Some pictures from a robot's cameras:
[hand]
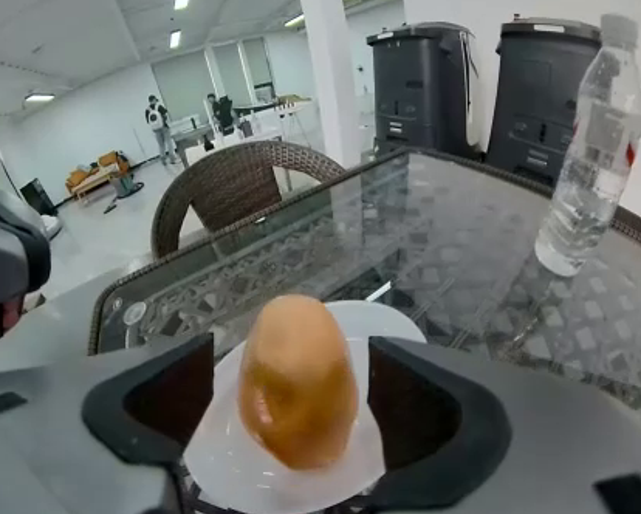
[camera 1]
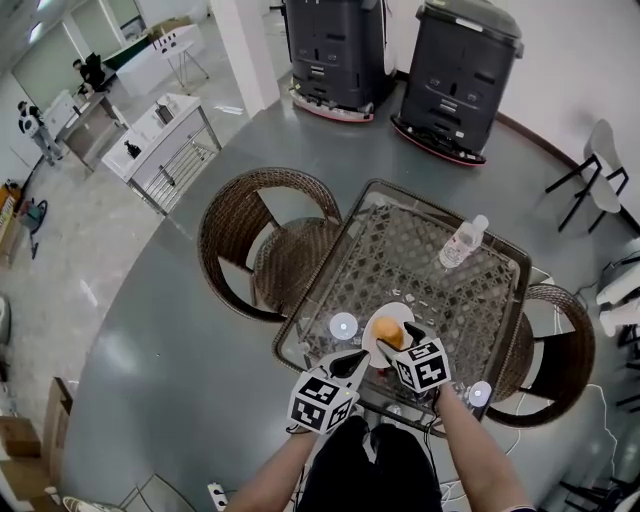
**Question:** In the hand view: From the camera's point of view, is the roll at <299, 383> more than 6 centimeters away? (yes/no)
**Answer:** yes

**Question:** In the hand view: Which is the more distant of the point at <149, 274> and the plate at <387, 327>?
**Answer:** Looks like the point at <149, 274>.

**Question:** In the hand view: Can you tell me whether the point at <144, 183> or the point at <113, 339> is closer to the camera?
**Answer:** Pretty sure it's the point at <113, 339>.

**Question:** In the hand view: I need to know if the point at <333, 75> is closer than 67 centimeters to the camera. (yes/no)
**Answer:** no

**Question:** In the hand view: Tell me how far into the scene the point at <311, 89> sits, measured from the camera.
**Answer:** Around 514.1 centimeters.

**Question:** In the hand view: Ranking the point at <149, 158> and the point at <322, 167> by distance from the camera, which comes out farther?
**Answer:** My answer is the point at <149, 158>.

